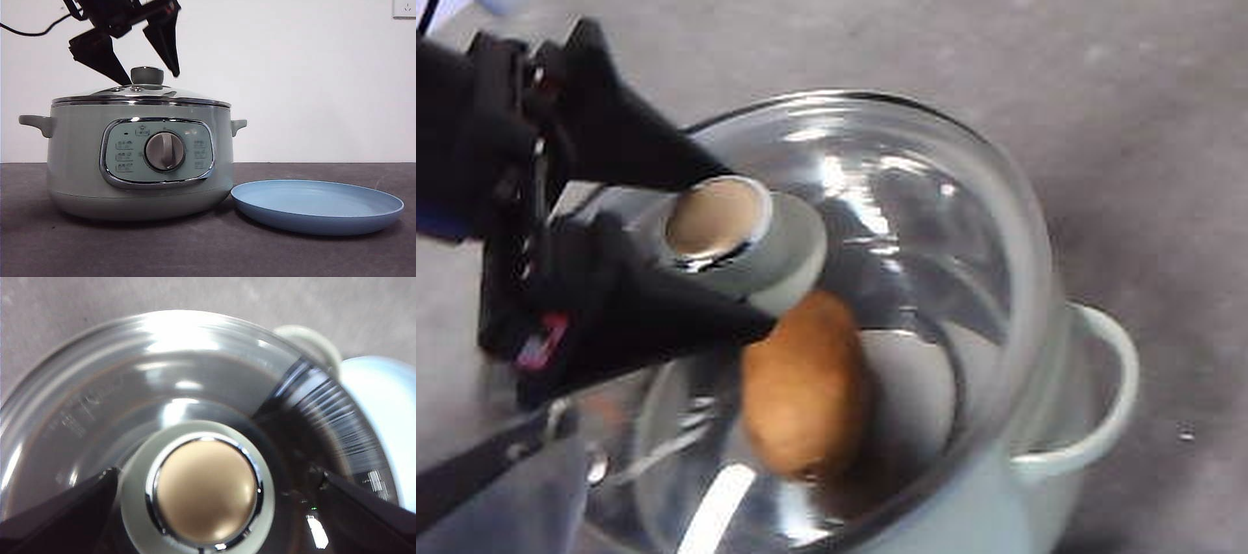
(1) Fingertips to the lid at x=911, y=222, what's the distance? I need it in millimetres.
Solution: about 372mm
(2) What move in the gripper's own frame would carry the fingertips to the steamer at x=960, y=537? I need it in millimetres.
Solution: right: 3mm, then down: 172mm, then forward: 202mm
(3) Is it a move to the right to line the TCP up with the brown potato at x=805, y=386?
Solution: no
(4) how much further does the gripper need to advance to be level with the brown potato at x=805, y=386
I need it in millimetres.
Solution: about 263mm
